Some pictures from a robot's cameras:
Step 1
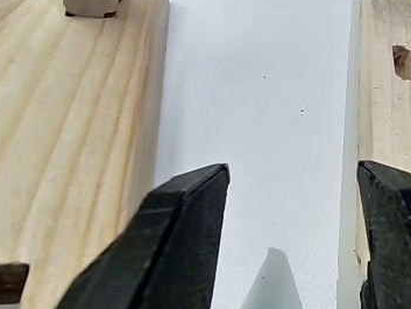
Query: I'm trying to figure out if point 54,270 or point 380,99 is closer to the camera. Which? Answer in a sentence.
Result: Looking at point 54,270 and point 380,99, the camera sits closer to point 54,270.
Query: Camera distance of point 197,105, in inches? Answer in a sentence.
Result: The camera sees point 197,105 at a depth of 6.5 in.
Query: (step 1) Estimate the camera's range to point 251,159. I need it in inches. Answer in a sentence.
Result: The range from the camera to point 251,159 is 5.8 in.
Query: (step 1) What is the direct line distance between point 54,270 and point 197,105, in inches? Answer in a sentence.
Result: Taking depth into account, point 54,270 and point 197,105 are 3.6 in apart.
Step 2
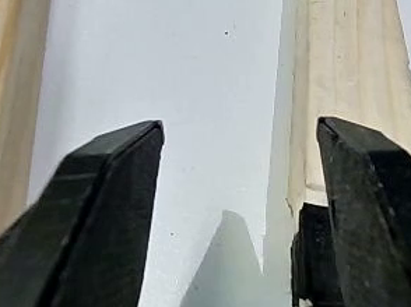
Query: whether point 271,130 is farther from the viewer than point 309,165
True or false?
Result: true
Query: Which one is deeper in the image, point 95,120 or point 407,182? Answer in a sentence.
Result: Between point 407,182 and point 95,120, the greater distance from the camera belongs to point 95,120.
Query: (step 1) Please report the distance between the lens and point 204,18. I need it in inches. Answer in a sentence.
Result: The z-distance from the camera to point 204,18 is 8.3 in.
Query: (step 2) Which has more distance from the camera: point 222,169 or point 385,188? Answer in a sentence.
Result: For point 385,188 versus point 222,169, the deeper object is point 222,169.
